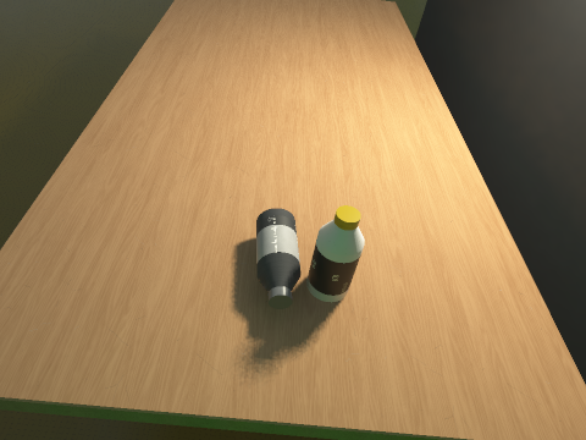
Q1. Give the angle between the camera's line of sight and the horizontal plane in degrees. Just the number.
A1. 43

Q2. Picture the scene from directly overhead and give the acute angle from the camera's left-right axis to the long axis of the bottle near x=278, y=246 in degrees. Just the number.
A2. 86

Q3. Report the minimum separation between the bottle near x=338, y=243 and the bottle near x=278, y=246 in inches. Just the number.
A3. 0.5

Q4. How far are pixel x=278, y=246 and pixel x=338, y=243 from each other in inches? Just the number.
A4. 3.5

